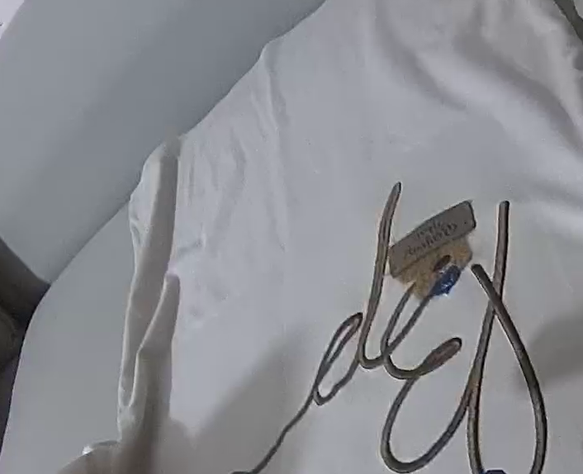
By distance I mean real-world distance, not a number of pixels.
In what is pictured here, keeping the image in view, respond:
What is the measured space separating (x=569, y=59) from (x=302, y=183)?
7.28 inches

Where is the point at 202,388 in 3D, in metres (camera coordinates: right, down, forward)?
(-0.057, 0.093, 0.372)

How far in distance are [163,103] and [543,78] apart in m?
0.431

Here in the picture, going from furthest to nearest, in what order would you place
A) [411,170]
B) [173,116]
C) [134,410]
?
[173,116] > [134,410] > [411,170]

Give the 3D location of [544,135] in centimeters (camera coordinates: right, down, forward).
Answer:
(11.1, -4.9, 25.6)

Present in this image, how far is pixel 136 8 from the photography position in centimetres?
57.1

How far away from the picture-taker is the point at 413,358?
245 mm

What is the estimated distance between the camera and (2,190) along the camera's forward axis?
765mm

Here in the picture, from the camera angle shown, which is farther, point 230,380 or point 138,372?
point 138,372

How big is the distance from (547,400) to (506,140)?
13.4cm

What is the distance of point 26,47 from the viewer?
631mm

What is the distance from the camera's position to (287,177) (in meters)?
0.414

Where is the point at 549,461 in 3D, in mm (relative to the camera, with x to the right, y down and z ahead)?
(82, 71, 173)

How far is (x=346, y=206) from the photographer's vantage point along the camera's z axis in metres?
0.347

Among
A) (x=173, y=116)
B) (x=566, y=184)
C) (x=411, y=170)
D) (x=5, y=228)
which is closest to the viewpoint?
(x=566, y=184)

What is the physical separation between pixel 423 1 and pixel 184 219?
0.260 m

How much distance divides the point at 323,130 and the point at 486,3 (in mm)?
136

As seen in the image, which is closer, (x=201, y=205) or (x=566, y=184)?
(x=566, y=184)

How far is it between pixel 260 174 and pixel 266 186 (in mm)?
17

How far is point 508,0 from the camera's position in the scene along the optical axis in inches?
13.12

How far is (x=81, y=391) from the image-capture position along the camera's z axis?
54.3 cm

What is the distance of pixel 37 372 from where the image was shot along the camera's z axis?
27.03 inches

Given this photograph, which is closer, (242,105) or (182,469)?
(182,469)
